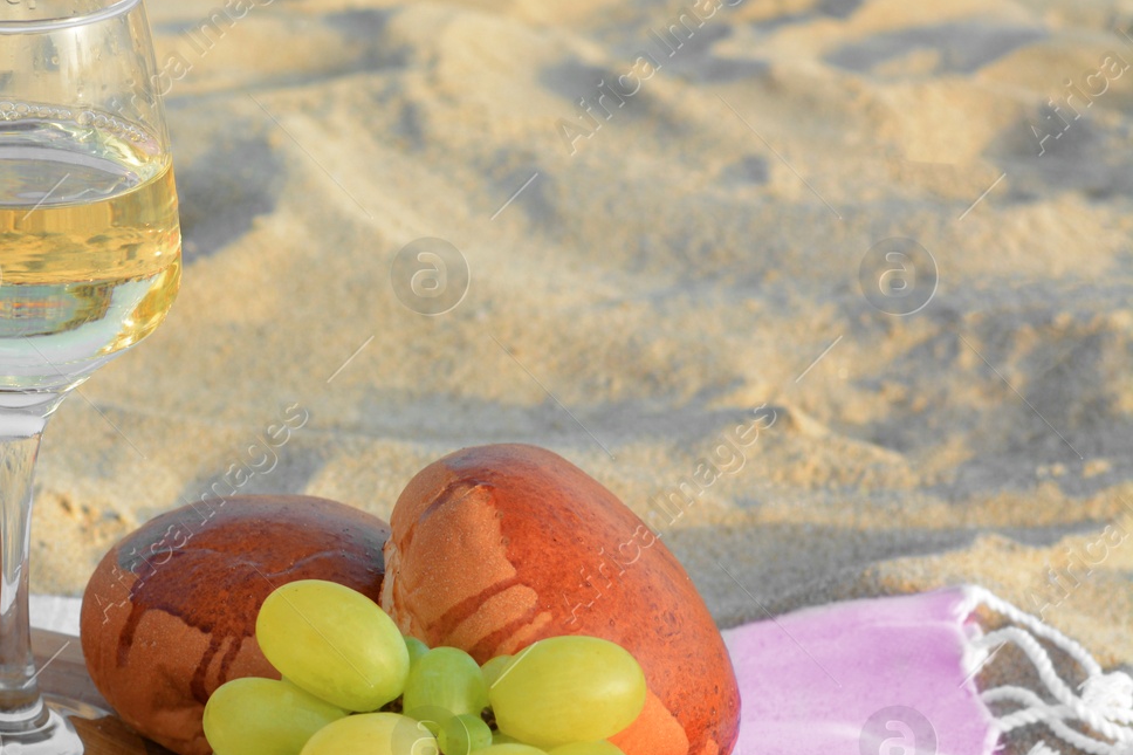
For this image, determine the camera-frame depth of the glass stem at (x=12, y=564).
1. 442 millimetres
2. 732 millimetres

2

